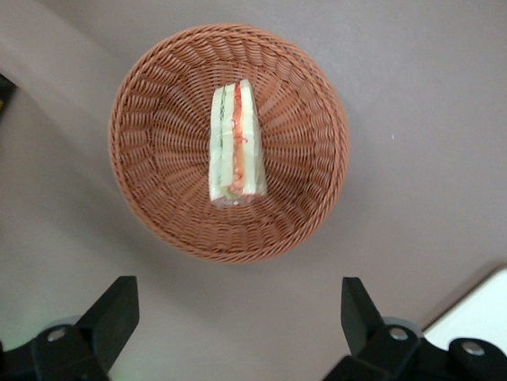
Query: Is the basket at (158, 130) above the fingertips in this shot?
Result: yes
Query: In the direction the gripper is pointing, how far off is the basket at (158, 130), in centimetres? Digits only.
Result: 31
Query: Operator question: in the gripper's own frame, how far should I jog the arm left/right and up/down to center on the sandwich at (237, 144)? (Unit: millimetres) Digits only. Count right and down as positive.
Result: [-19, -44]
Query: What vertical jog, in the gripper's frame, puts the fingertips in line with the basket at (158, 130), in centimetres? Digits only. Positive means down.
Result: -5
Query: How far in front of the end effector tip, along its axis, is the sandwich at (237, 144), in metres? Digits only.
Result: 0.22
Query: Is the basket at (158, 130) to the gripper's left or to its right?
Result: left
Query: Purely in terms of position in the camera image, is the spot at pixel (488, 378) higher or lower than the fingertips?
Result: lower
